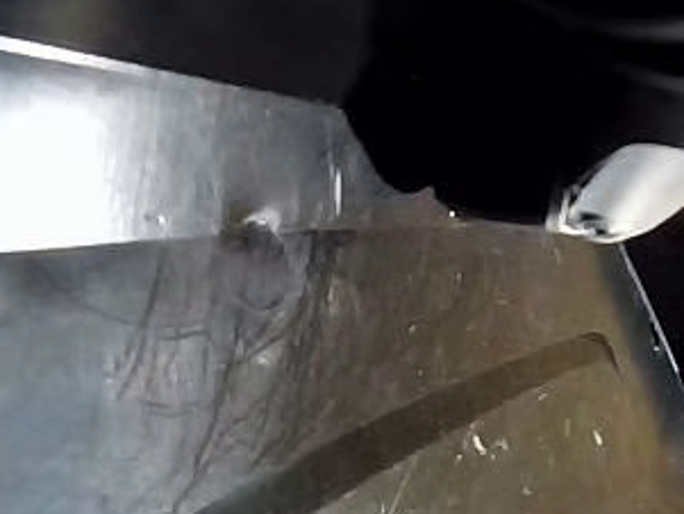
spatial distance the spot at pixel (201, 321) to the spot at pixel (360, 42) (metres)	0.040
lens-to-spot at pixel (192, 442) distance (metres)	0.083
the spot at pixel (194, 312) / the spot at pixel (478, 494) distance (metres)	0.071
